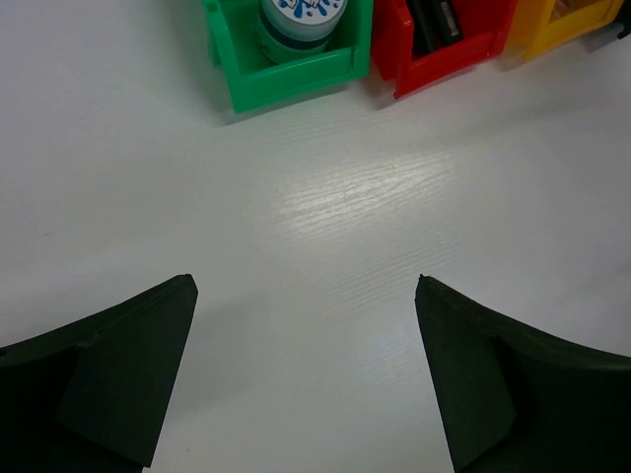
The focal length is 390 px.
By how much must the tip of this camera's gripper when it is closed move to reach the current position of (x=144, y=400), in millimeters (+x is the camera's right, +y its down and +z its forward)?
(-43, 28, -41)

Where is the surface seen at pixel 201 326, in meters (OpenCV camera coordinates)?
(-0.098, 0.075, 0.322)

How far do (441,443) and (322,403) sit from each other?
0.423 feet

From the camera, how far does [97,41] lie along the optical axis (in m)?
0.31

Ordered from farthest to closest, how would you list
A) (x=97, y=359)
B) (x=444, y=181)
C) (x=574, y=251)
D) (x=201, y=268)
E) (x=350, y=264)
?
(x=574, y=251) → (x=444, y=181) → (x=350, y=264) → (x=201, y=268) → (x=97, y=359)

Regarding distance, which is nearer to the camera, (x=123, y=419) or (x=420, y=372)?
(x=123, y=419)

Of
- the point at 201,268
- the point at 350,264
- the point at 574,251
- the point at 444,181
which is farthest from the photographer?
the point at 574,251

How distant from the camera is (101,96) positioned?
309mm

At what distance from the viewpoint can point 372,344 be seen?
14.06 inches

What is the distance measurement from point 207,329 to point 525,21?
397mm

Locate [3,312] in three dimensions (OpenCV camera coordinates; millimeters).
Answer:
(-238, 57, 289)

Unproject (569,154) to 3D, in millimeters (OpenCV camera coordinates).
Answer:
(273, -90, 417)

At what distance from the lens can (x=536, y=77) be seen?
0.41m

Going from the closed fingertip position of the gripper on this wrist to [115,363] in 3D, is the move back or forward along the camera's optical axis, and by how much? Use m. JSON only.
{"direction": "back", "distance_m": 0.056}

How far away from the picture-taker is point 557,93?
41.6 cm

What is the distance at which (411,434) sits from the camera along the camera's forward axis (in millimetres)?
364

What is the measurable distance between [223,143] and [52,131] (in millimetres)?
131

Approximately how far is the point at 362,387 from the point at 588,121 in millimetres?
378

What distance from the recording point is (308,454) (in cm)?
34.0

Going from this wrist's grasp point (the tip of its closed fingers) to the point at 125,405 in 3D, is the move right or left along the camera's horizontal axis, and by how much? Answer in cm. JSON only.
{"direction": "left", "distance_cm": 4.3}

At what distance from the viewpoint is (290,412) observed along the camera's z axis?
0.34 metres

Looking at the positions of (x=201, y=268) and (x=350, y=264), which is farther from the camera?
(x=350, y=264)

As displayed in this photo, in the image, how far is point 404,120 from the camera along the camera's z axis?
1.218 feet

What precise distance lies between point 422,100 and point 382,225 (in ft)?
0.43

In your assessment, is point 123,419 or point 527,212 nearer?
point 123,419

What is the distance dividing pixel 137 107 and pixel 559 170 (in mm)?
422

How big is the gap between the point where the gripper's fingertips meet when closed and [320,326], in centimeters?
20.6
